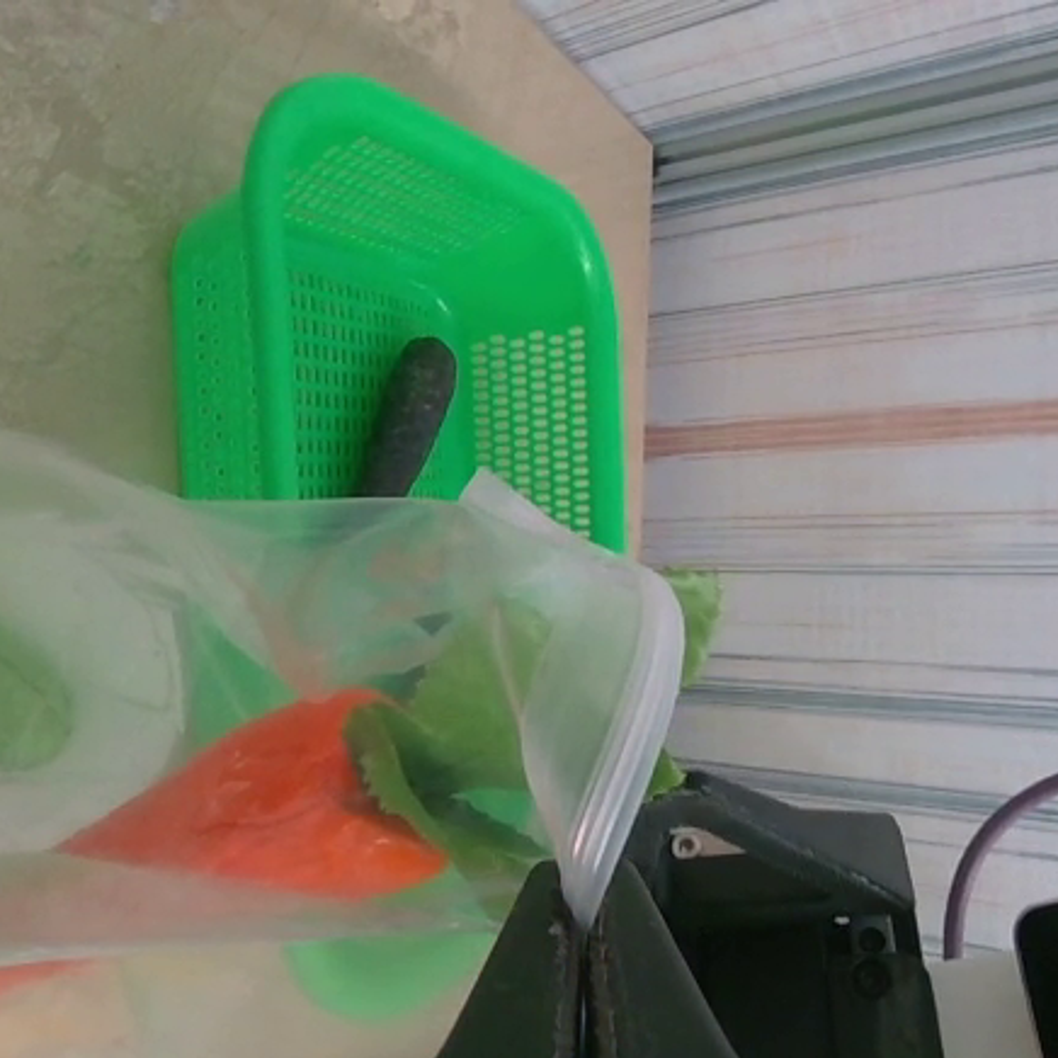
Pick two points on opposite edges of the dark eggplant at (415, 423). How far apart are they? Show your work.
Real span ~ 3.2 cm
Edge pixels: (379, 410), (438, 432)
Apparent span = sqrt((438 - 379)**2 + (432 - 410)**2) = 63 px
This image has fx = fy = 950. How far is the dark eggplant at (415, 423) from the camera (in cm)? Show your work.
Distance from the camera = focal length * real span / apparent span = 950 * 3.2 / 63 = 48.3 cm
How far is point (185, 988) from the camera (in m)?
0.372
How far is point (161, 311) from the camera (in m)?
0.398
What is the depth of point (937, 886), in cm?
73.2
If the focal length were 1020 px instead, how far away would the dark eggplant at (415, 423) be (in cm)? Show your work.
Distance from the camera = focal length * real span / apparent span = 1020 * 3.2 / 63 = 51.8 cm
